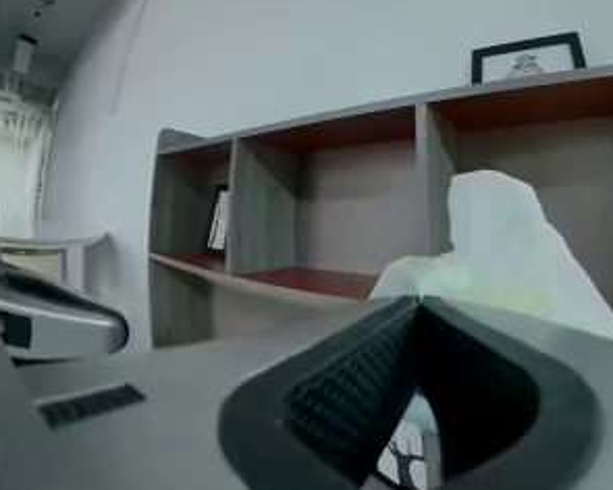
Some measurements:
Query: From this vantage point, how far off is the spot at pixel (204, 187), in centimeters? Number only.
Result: 78.4
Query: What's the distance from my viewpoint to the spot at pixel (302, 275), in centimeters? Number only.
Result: 50.3
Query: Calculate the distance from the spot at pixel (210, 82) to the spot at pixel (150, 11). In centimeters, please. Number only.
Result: 104.8
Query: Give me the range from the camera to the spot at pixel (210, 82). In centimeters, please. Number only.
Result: 80.7
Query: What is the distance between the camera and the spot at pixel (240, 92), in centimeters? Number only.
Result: 70.8
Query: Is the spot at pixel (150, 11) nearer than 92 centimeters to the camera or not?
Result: nope
